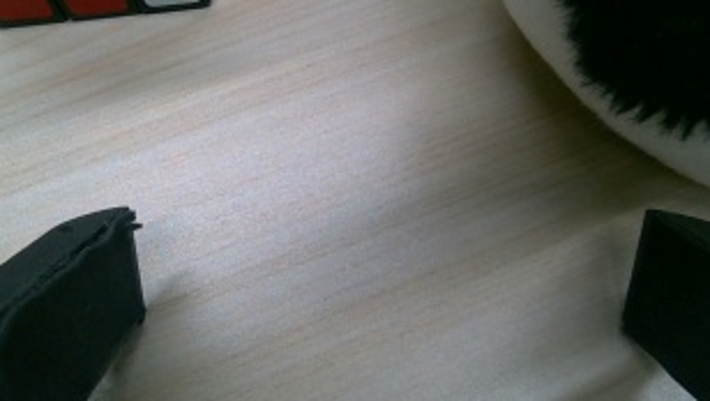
pixel x=213, y=369 camera distance (centimeters) = 9.1
pixel x=250, y=42 depth estimate (centimeters) = 12.6
pixel x=116, y=374 depth value (centimeters) = 9.0
pixel x=261, y=353 z-depth (centimeters) = 9.3
